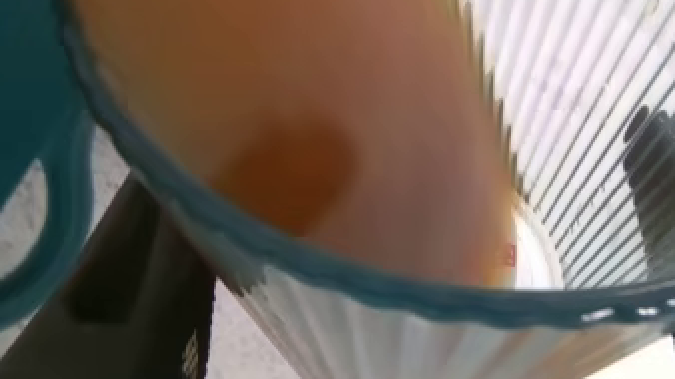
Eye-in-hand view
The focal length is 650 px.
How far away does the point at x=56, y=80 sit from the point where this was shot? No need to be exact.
16 centimeters
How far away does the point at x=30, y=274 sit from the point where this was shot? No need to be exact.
15 centimeters
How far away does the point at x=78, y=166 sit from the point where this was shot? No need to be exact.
15 centimeters
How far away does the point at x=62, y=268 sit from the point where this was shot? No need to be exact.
15 centimeters
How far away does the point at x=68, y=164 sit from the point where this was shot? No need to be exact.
15 centimeters
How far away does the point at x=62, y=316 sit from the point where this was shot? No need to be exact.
8 centimeters
